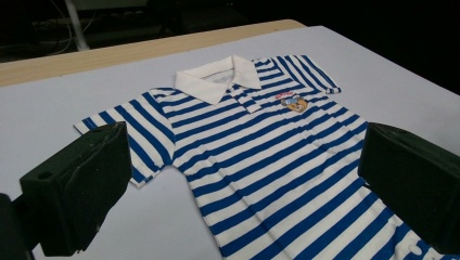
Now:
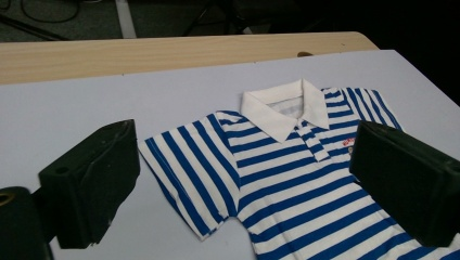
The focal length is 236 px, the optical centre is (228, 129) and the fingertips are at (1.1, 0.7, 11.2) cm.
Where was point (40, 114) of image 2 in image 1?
out of view
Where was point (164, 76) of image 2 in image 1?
[101, 72]
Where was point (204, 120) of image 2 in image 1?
[139, 98]
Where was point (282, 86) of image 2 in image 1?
[213, 62]
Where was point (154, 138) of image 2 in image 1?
[91, 117]
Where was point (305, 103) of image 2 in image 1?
[235, 72]
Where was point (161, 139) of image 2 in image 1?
[98, 117]
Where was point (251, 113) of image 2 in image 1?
[183, 85]
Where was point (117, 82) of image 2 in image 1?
[56, 82]
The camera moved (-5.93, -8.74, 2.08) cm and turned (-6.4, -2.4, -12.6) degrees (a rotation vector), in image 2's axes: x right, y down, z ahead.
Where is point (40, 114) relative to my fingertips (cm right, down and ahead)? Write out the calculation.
In image 1: out of view, so can't triangulate
Depth ≈ 23.7 cm
Right of the camera ≈ -19.2 cm
Down from the camera ≈ -1.6 cm
From the fingertips = (right, down, depth) - fingertips = (-19.2, -1.6, 23.7) - (1.1, 0.7, 11.2) = (-20.3, -2.3, 12.5) cm
Is that point where the fingertips would close? no
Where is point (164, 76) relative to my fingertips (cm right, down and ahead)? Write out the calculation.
In image 1: (101, 72)
Lens distortion: small
Corrected for the turn = (101, 72) rotated by (6.4, 2.4, 12.6) degrees = (127, 19)
Disparity in y = 19 - 76 = -57 px
Pixels from centre = 19 - 129 = -110 px
Depth = (focal length · move down - pixels from centre · move ahead) / disparity = (236 · (-8.74) - (-110) · 2.08) / (-57) = (-2062.64 - (-228.8)) / (-57) = -1833.84 / (-57) = 32.2 cm
Right of the camera = (x - centre x) · depth / focal length = (164 - 228) · 32.2 / 236 = -8.7 cm
Down from the camera = (y - centre y) · depth / focal length = (76 - 129) · 32.2 / 236 = -7.2 cm
From the fingertips = (right, down, depth) - fingertips = (-8.7, -7.2, 32.2) - (1.1, 0.7, 11.2) = (-9.8, -7.9, 21.0) cm
Is that point where the fingertips would close? no
